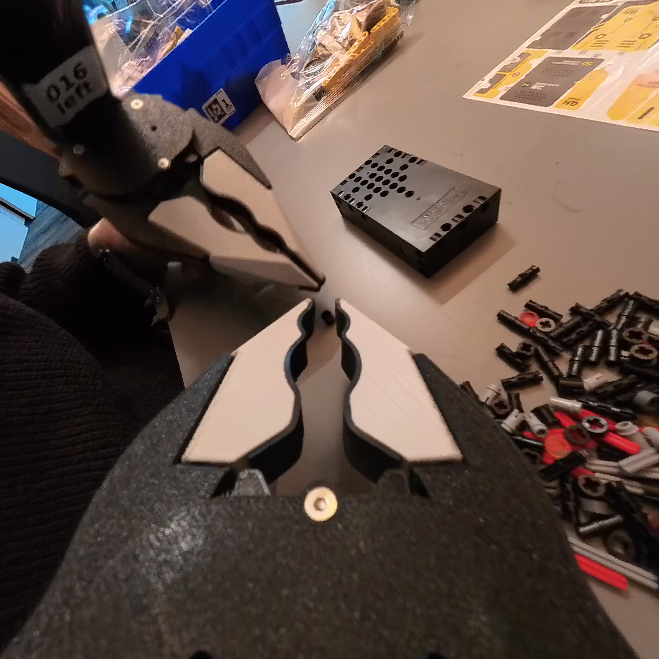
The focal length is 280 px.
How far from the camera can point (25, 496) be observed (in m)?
0.15

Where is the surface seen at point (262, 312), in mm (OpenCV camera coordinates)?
(-54, -14, 222)

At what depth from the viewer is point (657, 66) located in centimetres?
17.6

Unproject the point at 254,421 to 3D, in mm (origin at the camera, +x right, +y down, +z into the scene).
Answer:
(-20, 24, 72)

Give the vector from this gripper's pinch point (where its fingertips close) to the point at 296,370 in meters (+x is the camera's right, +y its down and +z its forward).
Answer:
(-0.012, 0.030, -0.048)

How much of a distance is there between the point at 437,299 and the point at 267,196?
0.12 meters

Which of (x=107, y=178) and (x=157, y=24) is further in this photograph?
(x=157, y=24)

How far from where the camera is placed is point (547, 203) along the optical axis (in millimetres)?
166

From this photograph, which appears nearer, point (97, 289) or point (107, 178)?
point (107, 178)

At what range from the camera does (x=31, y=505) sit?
0.15 m

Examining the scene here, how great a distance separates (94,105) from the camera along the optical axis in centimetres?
15.5

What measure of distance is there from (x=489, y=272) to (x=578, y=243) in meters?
0.04

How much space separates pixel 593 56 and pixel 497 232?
168mm

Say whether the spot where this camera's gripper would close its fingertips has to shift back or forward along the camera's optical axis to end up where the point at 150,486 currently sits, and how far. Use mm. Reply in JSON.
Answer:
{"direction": "back", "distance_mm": 94}

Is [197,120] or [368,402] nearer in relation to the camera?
[368,402]

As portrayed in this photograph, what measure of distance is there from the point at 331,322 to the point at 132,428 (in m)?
0.16

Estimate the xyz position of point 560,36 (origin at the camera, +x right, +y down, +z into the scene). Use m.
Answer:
(0.188, -0.239, 0.225)

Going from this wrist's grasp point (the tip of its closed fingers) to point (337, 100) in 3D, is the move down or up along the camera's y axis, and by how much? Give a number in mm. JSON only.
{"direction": "up", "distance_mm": 256}

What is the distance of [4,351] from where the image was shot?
0.18 metres

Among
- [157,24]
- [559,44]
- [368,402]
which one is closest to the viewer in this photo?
[368,402]

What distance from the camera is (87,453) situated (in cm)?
17.5

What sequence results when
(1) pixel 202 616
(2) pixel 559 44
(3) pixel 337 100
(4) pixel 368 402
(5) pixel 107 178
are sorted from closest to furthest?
1. (1) pixel 202 616
2. (4) pixel 368 402
3. (5) pixel 107 178
4. (2) pixel 559 44
5. (3) pixel 337 100

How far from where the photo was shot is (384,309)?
179 millimetres

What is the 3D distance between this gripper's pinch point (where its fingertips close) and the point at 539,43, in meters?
0.29

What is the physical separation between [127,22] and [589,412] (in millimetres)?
737

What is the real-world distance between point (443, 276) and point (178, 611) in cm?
17.7

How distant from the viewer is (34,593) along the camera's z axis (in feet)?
0.44
